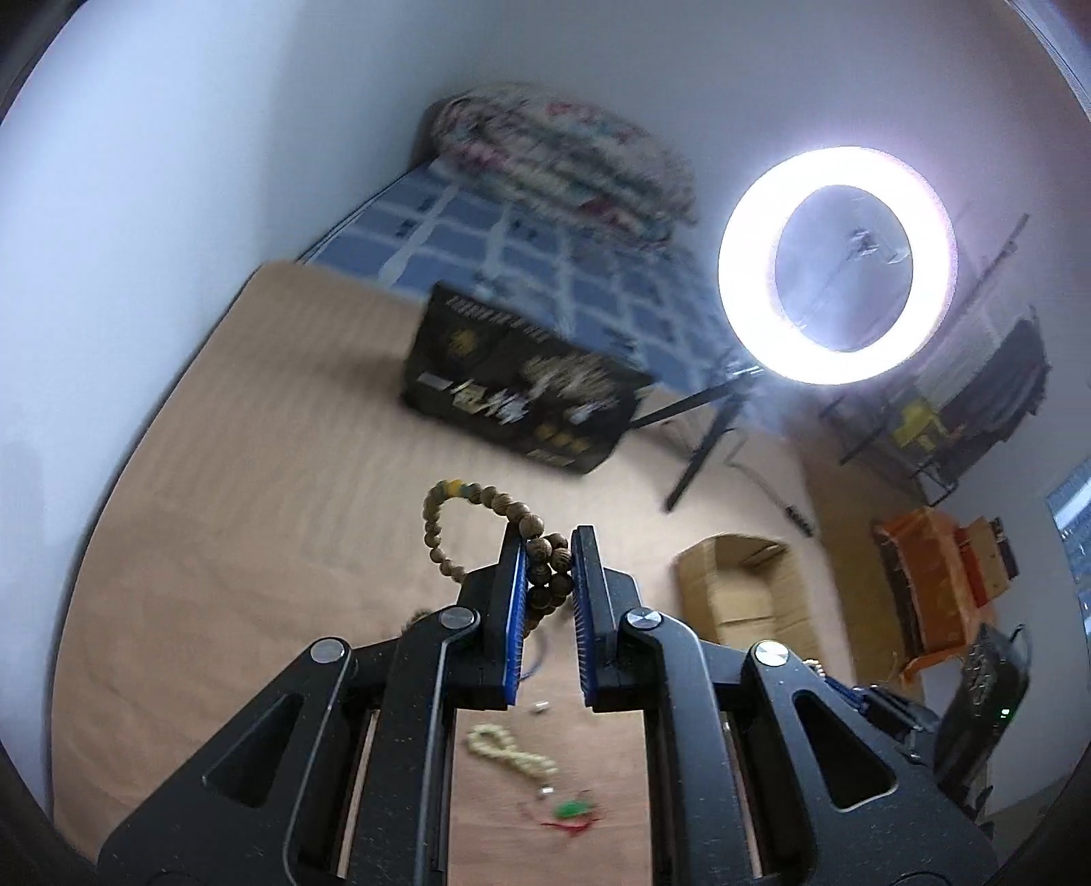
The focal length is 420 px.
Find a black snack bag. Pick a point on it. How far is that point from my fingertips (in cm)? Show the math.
Where the fingertips would meet: pixel (545, 539), depth ≈ 13.1 cm
Black snack bag: pixel (483, 370), depth ≈ 40.2 cm
Ahead = object depth - fingertip depth = 40.2 - 13.1 = 27.1 cm
Right of the fingertips ≈ -6.1 cm
Down from the fingertips ≈ -9.3 cm
Total distance = √(ahead² + right² + down²) = √(27.1² + (-6.1)² + (-9.3)²) = 29.3 cm
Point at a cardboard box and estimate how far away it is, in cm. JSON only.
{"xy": [740, 585], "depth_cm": 46.1}
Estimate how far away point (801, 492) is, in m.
0.700
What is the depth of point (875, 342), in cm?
35.1
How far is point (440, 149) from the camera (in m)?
0.870
